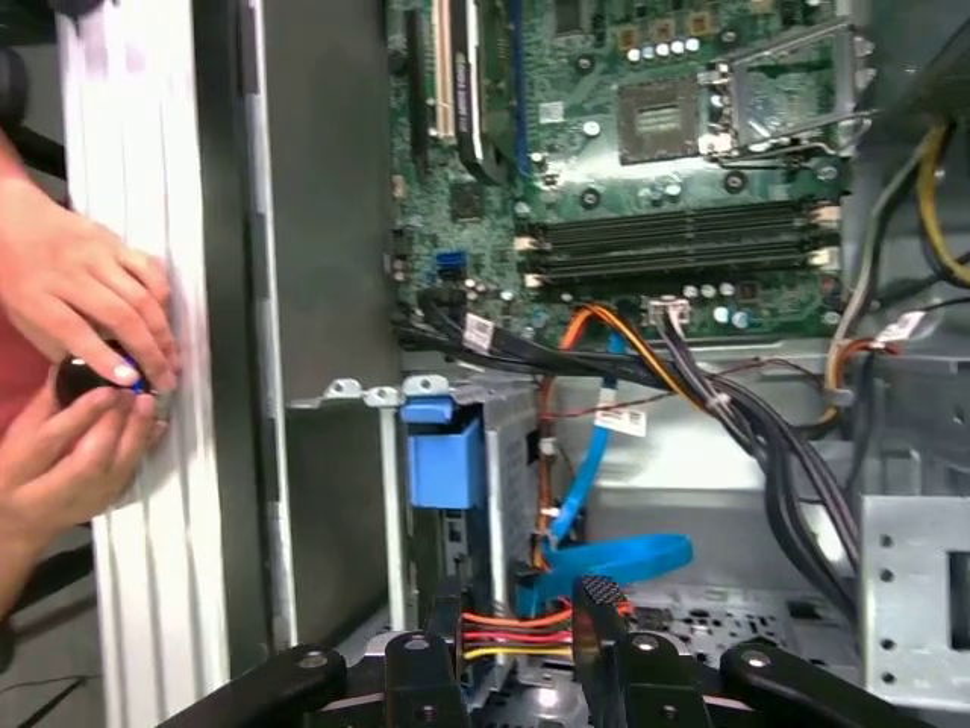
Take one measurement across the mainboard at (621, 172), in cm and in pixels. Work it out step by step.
Physical size ≈ 24.9 cm
Opposite edges: (393, 172), (846, 172)
Size in the image = 846 - 393 = 453 px
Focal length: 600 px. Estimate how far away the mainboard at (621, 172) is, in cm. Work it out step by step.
Distance from the camera = focal length * physical size / size in the image = 600 * 24.9 / 453 = 33.0 cm
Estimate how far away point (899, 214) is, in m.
0.295
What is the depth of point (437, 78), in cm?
34.8
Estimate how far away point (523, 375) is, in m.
0.310
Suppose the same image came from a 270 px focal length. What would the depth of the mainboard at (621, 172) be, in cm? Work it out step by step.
Distance from the camera = focal length * physical size / size in the image = 270 * 24.9 / 453 = 14.8 cm
